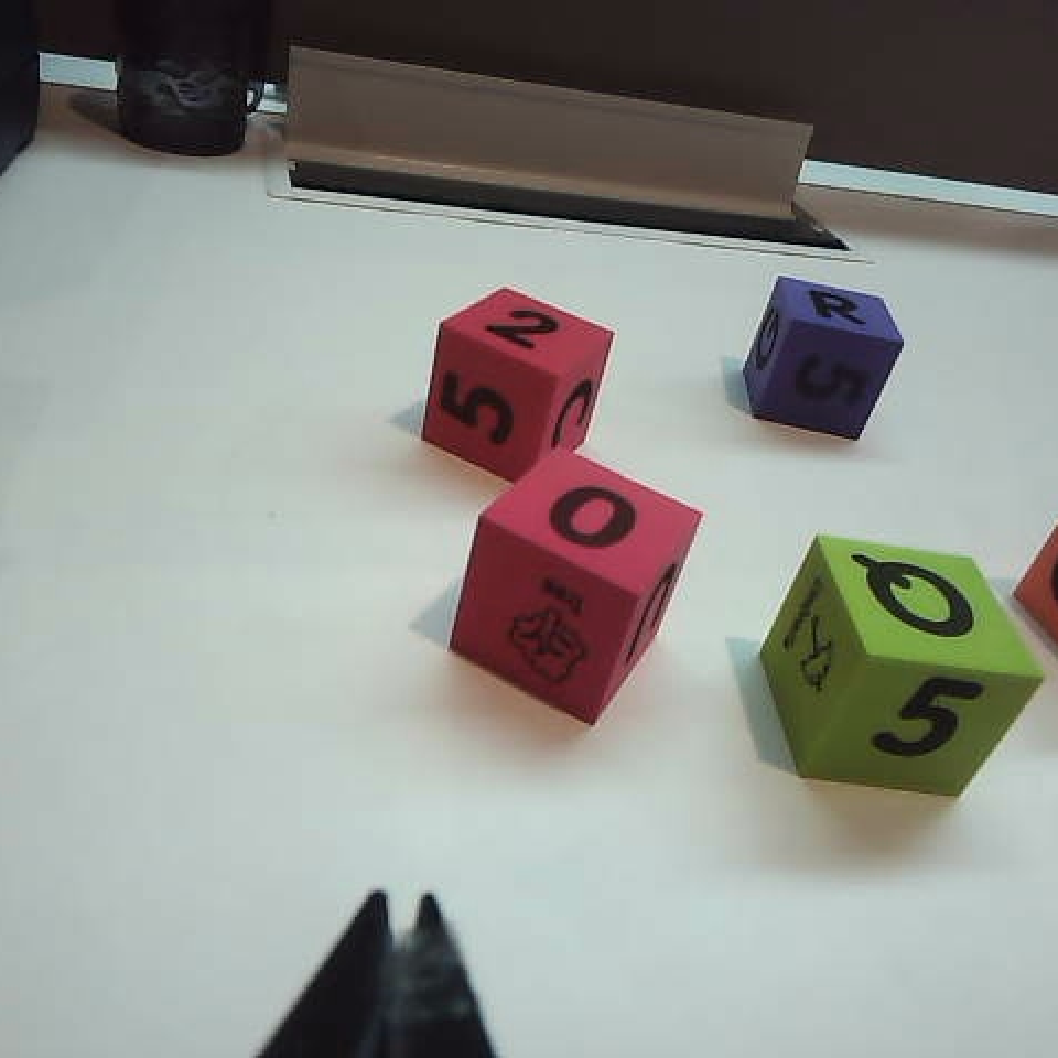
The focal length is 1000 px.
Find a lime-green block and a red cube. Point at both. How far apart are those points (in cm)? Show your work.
Lime-green block: at (902, 671), depth ≈ 26.2 cm
Red cube: at (578, 549), depth ≈ 26.9 cm
Offset in the image plane ≈ 9.0 cm
Depth offset = 26.9 - 26.2 = 0.7 cm
Distance = sqrt(offset in the image plane^2 + depth offset^2) = sqrt(9.0^2 + 0.7^2) = 9.0 cm
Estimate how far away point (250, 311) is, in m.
0.454
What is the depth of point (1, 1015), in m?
0.198
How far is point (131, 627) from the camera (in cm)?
28.6
